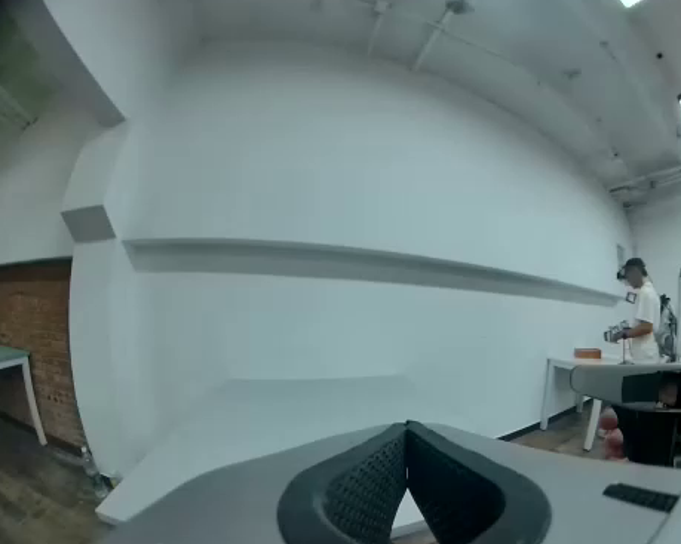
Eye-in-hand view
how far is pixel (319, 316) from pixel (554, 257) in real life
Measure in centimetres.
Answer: 213.6 centimetres.
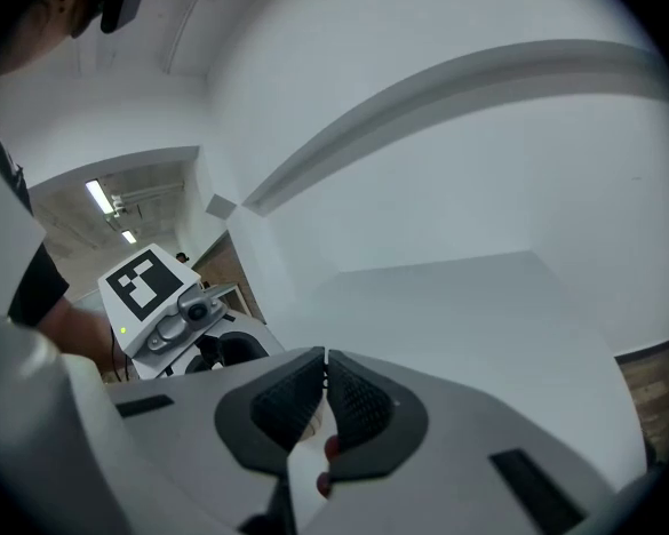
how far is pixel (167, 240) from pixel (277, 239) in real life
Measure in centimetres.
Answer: 508.8 centimetres.
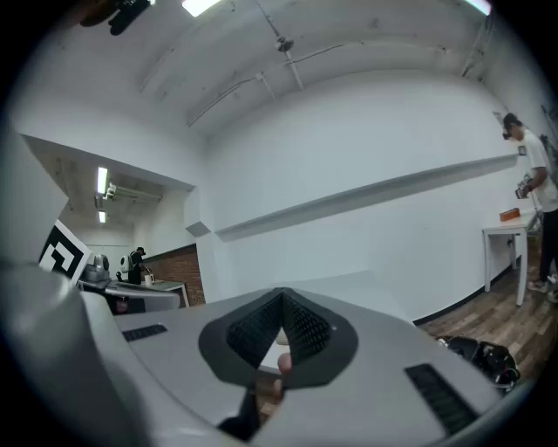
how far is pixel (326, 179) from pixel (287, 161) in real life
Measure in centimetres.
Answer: 48.9 centimetres.
